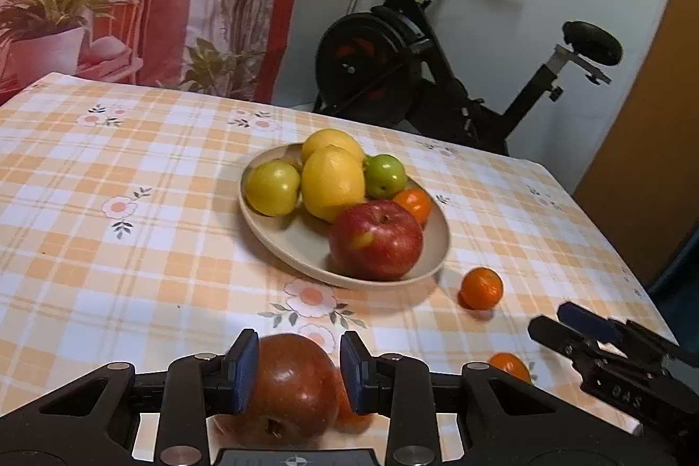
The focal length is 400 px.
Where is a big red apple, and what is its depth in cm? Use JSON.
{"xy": [374, 239], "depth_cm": 26.5}
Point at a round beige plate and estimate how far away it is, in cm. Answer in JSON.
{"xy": [298, 239], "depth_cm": 32.6}
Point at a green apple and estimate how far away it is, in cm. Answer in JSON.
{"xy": [386, 177], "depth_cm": 37.0}
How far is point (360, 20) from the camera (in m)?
1.291
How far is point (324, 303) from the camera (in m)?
0.288
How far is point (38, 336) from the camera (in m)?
0.210
